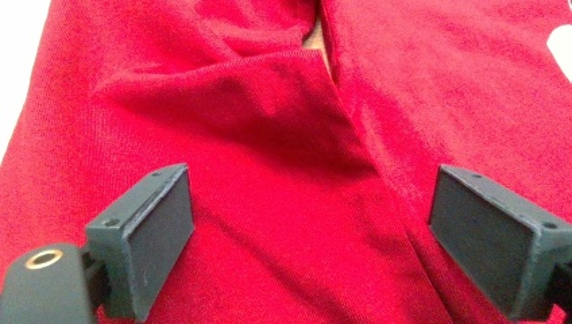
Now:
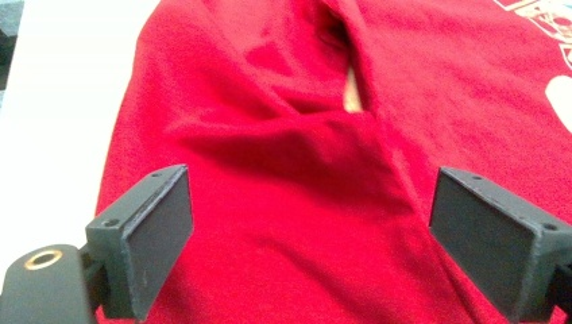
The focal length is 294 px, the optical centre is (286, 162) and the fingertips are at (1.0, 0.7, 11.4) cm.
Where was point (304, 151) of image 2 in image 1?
[243, 102]
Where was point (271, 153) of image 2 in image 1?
[207, 105]
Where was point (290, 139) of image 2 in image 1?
[228, 88]
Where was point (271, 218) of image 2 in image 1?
[212, 187]
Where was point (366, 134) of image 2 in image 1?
[316, 77]
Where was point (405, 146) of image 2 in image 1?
[376, 101]
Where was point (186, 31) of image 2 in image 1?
out of view
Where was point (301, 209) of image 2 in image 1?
[246, 176]
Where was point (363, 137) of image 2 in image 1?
[312, 80]
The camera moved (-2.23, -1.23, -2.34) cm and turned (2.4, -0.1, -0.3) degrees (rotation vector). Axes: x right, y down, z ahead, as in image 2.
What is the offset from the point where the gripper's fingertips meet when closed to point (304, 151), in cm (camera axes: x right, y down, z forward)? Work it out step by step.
In image 1: (243, 102)
Lens distortion: small
Without the rotation = (243, 102) rotated by (-2.4, 0.1, 0.3) degrees = (244, 115)
Shift in x = 244 - 304 = -60 px
Pixels from centre = 244 - 286 = -42 px
Depth = (focal length * move right - pixels from centre * move ahead) / shift = (294 * (-2.23) - (-42) * (-2.34)) / (-60) = (-655.62 - 98.28) / (-60) = -753.9 / (-60) = 12.6 cm
Right of the camera = (x - centre x) * depth / focal length = (304 - 286) * 12.6 / 294 = 0.8 cm
Down from the camera = (y - centre y) * depth / focal length = (151 - 162) * 12.6 / 294 = -0.5 cm
Offset = (right, down, depth) - fingertips = (0.8, -0.5, 12.6) - (1.0, 0.7, 11.4) = (-0.2, -1.2, 1.2) cm
Is that point where the fingertips would close? no
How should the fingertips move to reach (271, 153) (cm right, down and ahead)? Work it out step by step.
In image 1: (207, 105)
Lens distortion: small
Without the rotation = (207, 105) rotated by (-2.4, 0.1, 0.3) degrees = (208, 117)
Shift in x = 208 - 271 = -63 px
Pixels from centre = 208 - 286 = -78 px
Depth = (focal length * move right - pixels from centre * move ahead) / shift = (294 * (-2.23) - (-78) * (-2.34)) / (-63) = (-655.62 - 182.52) / (-63) = -838.14 / (-63) = 13.3 cm
Right of the camera = (x - centre x) * depth / focal length = (271 - 286) * 13.3 / 294 = -0.7 cm
Down from the camera = (y - centre y) * depth / focal length = (153 - 162) * 13.3 / 294 = -0.4 cm
Offset = (right, down, depth) - fingertips = (-0.7, -0.4, 13.3) - (1.0, 0.7, 11.4) = (-1.7, -1.1, 1.9) cm
Is that point where the fingertips would close? no
